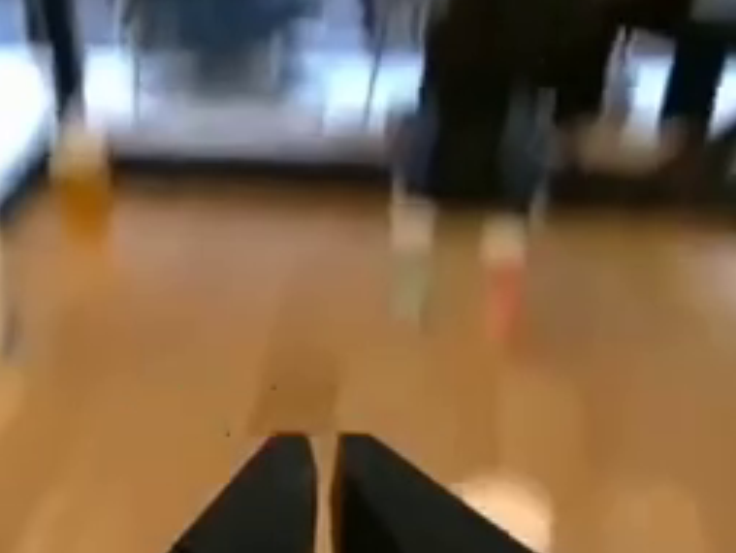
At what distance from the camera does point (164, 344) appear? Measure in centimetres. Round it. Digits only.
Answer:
59
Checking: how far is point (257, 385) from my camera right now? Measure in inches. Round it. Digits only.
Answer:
22
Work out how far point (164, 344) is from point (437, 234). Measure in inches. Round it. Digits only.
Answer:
10
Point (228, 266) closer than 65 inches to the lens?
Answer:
Yes
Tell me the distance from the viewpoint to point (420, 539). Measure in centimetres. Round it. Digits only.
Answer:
8
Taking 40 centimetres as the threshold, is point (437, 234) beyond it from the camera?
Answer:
Yes
